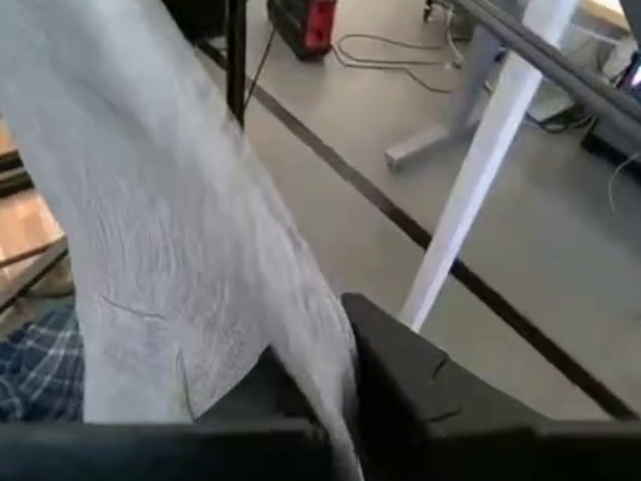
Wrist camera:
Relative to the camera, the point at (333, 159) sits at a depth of 2.00 meters.
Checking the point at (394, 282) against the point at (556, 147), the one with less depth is the point at (394, 282).
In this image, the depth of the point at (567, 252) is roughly 1.89 meters.
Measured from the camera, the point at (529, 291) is 1.74 meters away.
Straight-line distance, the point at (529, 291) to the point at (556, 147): 0.87 meters.
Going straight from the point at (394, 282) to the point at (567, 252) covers 0.69 meters.
